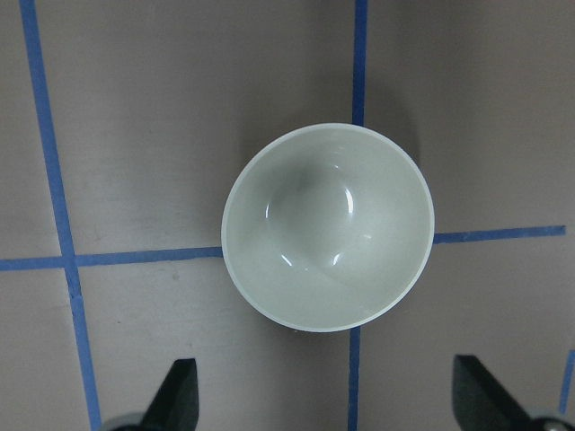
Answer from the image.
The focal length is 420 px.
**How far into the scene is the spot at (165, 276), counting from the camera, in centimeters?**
Roughly 30.2 centimeters from the viewpoint.

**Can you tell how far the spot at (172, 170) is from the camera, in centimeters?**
28.3 centimeters, roughly.

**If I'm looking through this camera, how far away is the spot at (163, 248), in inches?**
Estimated at 11.7 inches.

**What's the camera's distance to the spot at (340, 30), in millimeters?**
I'd estimate 280 millimeters.

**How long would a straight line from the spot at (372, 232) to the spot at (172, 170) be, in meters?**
I get 0.152 meters.

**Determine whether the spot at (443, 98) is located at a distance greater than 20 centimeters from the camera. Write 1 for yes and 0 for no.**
1

